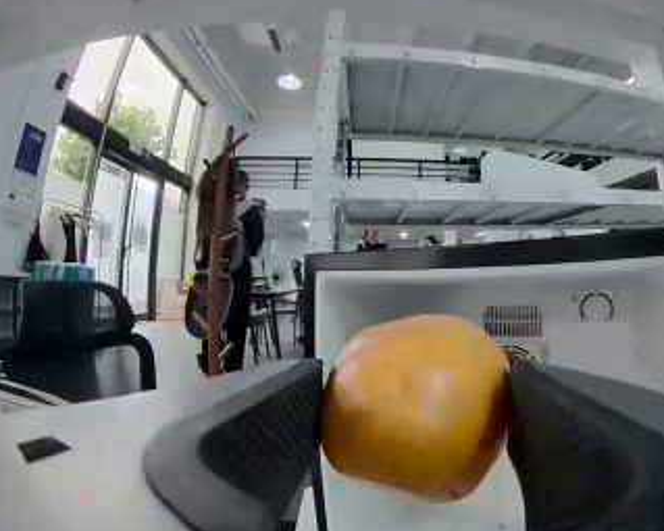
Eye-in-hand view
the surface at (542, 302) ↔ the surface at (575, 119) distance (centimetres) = 112.7
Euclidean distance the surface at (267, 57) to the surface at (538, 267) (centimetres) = 591.1
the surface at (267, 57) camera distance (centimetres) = 477.9
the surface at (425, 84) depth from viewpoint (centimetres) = 89.8
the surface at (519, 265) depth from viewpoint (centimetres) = 23.5
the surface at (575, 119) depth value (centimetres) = 96.6
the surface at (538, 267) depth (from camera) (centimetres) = 22.4
